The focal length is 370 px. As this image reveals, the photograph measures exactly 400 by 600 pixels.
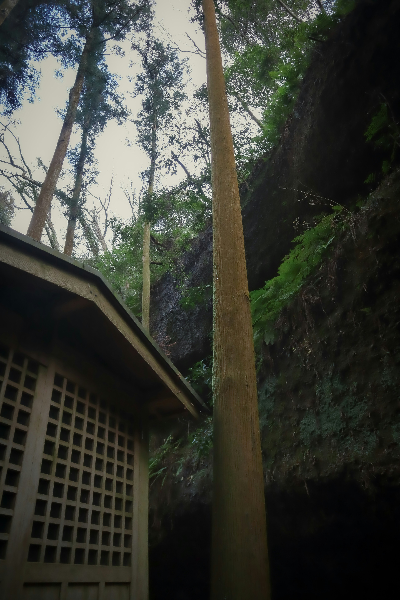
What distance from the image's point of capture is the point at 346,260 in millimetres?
5379

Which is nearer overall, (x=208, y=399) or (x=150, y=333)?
(x=208, y=399)

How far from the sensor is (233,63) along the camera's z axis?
14.8m

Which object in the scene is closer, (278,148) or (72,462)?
(72,462)

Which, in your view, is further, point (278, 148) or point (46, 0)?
point (46, 0)

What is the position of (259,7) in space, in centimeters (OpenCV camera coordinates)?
(236, -1149, 1443)

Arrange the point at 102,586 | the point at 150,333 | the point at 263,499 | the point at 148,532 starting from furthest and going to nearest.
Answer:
the point at 150,333 → the point at 148,532 → the point at 102,586 → the point at 263,499

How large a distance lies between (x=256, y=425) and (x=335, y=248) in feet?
10.8

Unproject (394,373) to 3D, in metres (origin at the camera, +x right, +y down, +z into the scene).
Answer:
(2.22, 0.85, 4.20)

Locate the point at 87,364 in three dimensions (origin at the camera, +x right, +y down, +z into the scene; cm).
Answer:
(-148, 85, 484)

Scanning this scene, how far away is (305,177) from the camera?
7629 millimetres

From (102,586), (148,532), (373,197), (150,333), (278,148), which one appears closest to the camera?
(102,586)

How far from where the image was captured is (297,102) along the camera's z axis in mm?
8242

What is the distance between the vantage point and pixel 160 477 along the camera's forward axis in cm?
802

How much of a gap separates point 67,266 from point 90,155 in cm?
1439

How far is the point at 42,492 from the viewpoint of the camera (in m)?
3.80

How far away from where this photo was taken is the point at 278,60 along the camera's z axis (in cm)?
1278

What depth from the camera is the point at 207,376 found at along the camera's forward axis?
833cm

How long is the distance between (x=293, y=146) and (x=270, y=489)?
692cm

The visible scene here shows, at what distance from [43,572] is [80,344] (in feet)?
7.87

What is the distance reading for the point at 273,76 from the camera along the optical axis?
28.9ft

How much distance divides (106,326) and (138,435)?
6.21 feet

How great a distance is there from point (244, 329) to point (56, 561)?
2.99m
